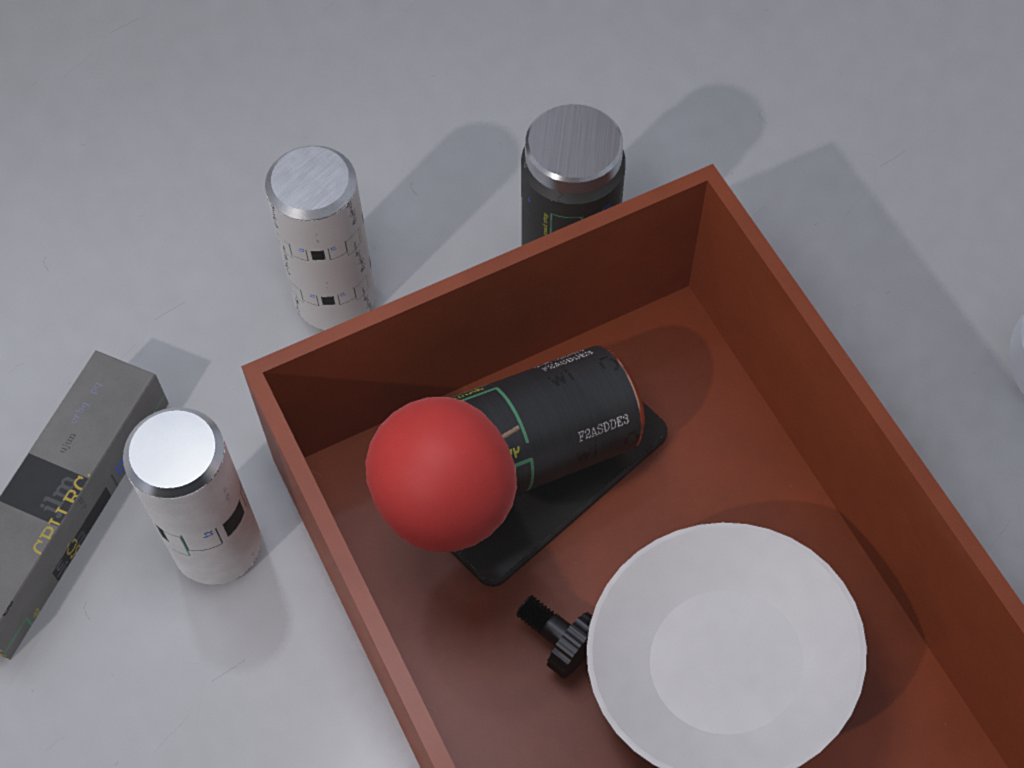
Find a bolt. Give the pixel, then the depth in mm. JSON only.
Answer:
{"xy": [558, 635], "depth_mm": 851}

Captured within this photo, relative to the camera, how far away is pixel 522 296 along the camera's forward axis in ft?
2.94

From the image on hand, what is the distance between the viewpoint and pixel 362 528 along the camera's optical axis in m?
0.91

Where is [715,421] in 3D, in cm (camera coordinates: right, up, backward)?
(12.7, -2.3, -94.3)

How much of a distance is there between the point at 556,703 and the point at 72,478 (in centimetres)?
31.2

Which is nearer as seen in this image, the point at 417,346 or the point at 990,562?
the point at 990,562

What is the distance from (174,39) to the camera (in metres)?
1.10

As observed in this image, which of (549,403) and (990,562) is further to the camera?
(549,403)

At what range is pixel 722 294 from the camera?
941 mm

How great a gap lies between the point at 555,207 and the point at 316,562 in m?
0.26

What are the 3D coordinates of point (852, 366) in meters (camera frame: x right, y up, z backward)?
(0.186, 0.010, -0.828)

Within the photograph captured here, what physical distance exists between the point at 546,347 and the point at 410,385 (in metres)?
0.10

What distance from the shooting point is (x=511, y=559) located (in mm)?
892

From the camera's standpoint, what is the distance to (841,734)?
2.787 feet

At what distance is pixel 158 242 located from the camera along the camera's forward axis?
1014 millimetres

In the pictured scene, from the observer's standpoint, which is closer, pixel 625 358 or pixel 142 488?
pixel 142 488

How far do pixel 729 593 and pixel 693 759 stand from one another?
0.10 meters

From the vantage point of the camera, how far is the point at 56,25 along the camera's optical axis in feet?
3.62
